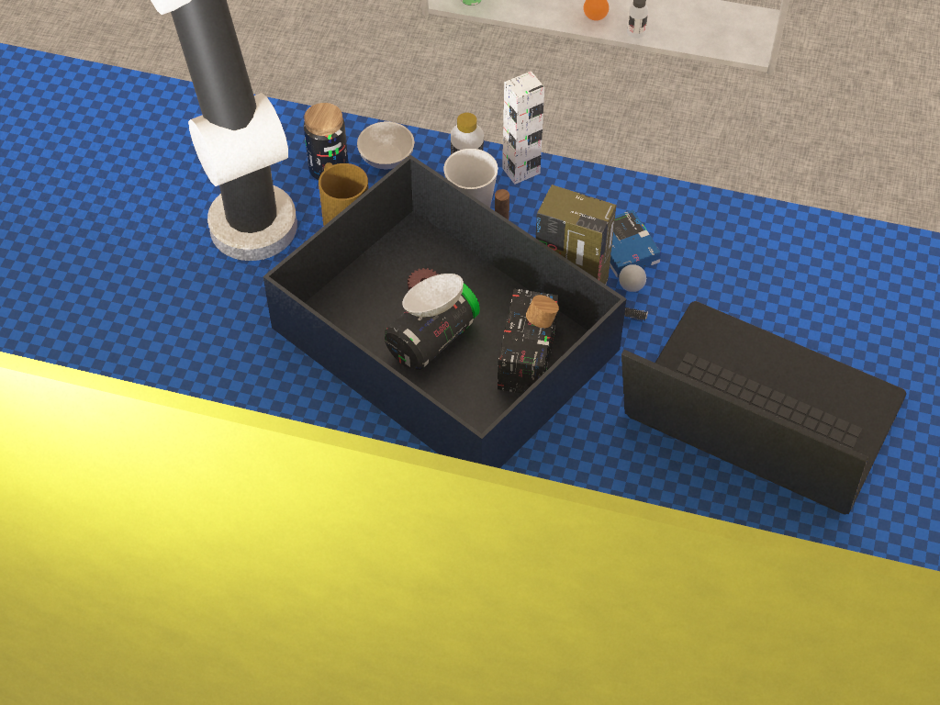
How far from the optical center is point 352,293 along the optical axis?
7.737 feet

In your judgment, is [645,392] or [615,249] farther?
[615,249]

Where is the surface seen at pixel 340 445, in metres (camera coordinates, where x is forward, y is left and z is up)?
(1.804, 0.145, -0.104)

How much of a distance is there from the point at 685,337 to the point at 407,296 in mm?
401

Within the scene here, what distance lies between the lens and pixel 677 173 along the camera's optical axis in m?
3.66

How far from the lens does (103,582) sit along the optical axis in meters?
2.29

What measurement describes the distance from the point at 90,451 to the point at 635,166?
1971mm

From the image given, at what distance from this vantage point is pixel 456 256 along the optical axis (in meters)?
2.40

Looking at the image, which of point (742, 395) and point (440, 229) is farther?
point (440, 229)

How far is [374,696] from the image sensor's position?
236.1 cm

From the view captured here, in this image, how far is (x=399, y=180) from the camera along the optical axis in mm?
2365

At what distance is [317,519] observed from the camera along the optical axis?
1.96m

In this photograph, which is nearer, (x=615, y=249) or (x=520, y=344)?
(x=520, y=344)

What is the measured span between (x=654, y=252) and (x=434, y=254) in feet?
1.06

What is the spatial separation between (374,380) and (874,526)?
694mm

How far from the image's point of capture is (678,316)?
233.7 centimetres

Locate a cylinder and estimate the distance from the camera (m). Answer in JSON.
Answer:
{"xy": [542, 311], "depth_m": 2.200}

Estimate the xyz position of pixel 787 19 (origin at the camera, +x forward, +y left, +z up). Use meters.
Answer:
(3.950, -0.774, 0.812)

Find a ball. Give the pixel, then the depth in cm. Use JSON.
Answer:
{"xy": [632, 278], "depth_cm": 233.2}
